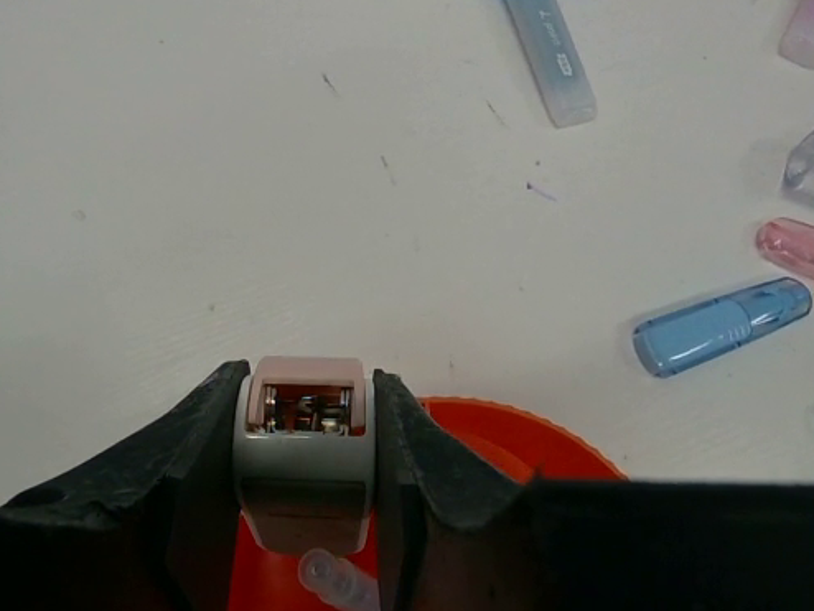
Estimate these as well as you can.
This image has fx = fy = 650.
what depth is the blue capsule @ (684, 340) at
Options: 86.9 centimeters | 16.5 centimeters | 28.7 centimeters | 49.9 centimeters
28.7 centimeters
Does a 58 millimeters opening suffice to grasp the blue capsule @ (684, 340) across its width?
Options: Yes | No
Yes
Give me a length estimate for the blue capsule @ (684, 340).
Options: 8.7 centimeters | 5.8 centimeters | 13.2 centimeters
8.7 centimeters
